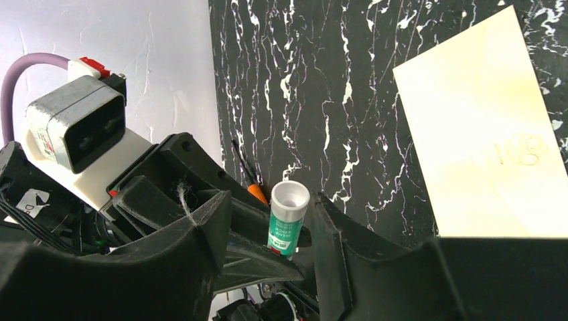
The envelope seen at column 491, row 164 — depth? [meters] It's 0.251 meters away.
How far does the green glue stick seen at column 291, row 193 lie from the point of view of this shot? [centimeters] Maybe 15.3 centimeters.
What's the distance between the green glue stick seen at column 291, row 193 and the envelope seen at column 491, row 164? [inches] I'd say 8.0 inches.
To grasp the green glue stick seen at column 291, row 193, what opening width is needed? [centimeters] Just about 1.8 centimeters.
